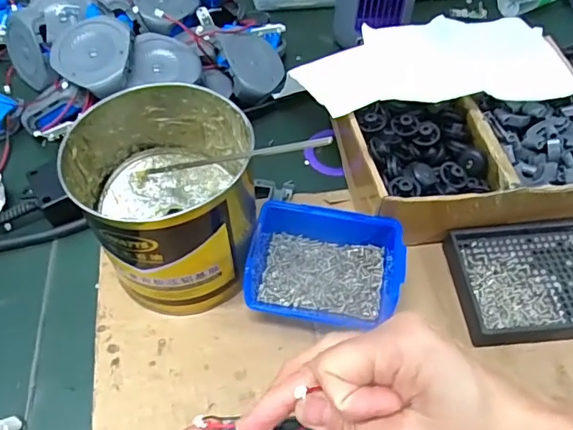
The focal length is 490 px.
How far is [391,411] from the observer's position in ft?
0.688

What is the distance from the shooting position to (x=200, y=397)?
342 millimetres

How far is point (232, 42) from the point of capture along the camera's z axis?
48.7 cm

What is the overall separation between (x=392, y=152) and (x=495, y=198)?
85 millimetres

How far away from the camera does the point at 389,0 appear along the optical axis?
510mm

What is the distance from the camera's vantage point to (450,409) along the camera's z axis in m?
0.199

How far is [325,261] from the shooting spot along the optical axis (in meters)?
0.396

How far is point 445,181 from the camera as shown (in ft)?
1.276

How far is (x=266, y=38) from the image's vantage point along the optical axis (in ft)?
1.785

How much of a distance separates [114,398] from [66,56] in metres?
0.304

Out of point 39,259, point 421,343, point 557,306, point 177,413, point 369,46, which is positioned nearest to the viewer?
point 421,343

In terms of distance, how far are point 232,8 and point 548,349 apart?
18.44 inches

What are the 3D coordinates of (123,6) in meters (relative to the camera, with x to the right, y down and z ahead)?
(-0.167, -0.213, 0.504)

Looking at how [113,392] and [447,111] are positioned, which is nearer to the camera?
[113,392]

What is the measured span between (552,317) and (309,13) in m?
0.444

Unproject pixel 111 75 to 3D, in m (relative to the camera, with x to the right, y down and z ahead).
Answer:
(-0.158, -0.126, 0.446)

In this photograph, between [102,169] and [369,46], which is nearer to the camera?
[102,169]

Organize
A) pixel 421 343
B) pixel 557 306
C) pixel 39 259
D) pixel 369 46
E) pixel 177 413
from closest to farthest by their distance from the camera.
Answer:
pixel 421 343 < pixel 177 413 < pixel 557 306 < pixel 39 259 < pixel 369 46

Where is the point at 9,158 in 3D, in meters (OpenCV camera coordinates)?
(-0.264, -0.054, 0.470)

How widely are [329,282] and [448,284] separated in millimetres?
98

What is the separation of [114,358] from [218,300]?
0.278 ft

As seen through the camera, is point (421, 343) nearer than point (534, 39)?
Yes

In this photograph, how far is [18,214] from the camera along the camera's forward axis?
0.425 m
